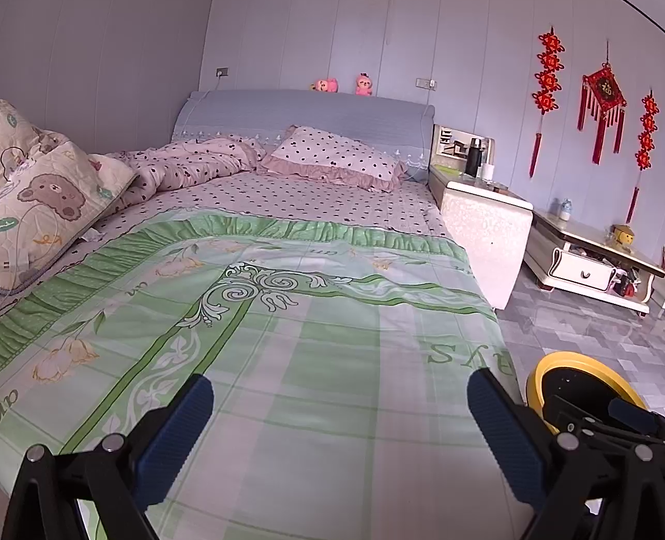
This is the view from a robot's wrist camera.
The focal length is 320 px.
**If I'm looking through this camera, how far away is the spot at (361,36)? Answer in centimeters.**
About 202.7 cm.

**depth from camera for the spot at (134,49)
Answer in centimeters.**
About 148.2 cm.

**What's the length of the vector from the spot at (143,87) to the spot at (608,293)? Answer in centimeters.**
About 379.5 cm.

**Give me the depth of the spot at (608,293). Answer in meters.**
About 1.746 m.

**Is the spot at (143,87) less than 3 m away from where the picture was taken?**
Yes.

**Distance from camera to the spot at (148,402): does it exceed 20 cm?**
Yes.

